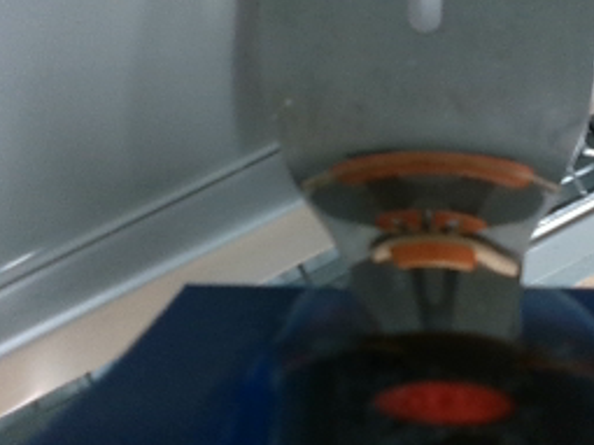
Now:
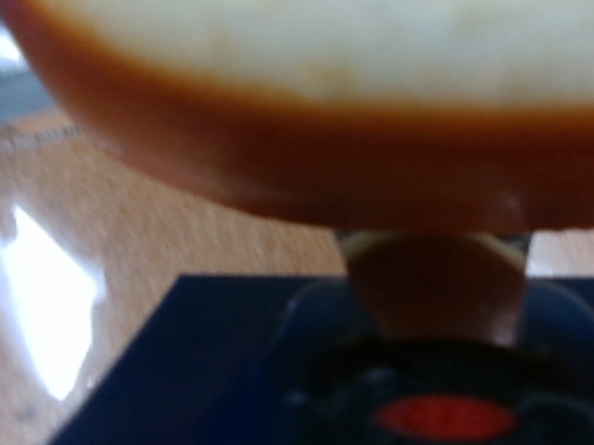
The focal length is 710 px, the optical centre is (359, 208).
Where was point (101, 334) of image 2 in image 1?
out of view
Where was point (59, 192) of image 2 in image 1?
out of view
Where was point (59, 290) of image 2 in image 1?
out of view
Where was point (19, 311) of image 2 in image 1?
out of view
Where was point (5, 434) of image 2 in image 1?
out of view
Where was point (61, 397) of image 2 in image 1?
out of view
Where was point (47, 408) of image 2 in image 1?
out of view
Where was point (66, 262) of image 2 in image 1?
out of view
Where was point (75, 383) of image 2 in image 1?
out of view
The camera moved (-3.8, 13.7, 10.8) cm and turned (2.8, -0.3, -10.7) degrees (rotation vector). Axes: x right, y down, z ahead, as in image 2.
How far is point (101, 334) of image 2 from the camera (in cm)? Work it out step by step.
Same point in image 1: out of view, so can't triangulate
Depth by eye ≈ 22.0 cm
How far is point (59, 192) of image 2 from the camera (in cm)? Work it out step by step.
Same point in image 1: out of view, so can't triangulate
Depth by eye ≈ 22.7 cm
